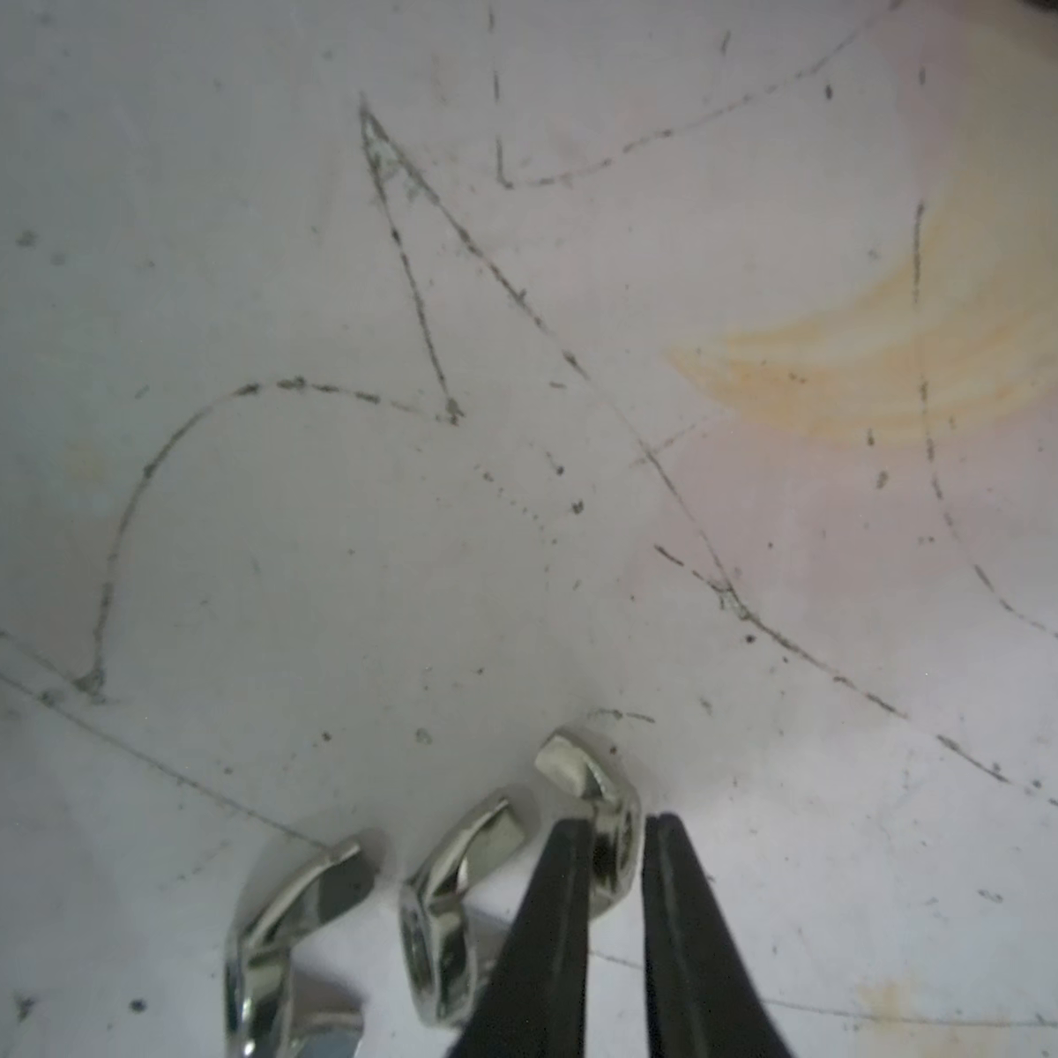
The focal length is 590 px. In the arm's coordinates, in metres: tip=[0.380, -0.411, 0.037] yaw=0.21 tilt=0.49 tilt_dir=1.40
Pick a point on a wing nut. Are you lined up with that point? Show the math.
Wing nut: pixel (588, 778)
Where the gripper would land: (605, 810)
Gap right in the picture: about -0.003 m
Gap up in the picture: about 0.005 m
Picture right, in the arm's axes = (cos(yaw), sin(yaw)) = (cos(0.21), sin(0.21)) = (0.978, 0.208)
Picture up, in the arm's axes = (-sin(yaw), cos(yaw)) = (-0.208, 0.978)
Move = gap right * picture right + gap up * picture up = -0.003 * (0.978, 0.208) + 0.005 * (-0.208, 0.978) = (-0.004, 0.004) m
Goal = tip + move = (0.380, -0.411) + (-0.004, 0.004) = (0.376, -0.407) m
Distance to move = sqrt((-0.004)^2 + 0.004^2) = 0.006 m
Lined up (within 0.02 m)? 0.006 < 0.02, so yes
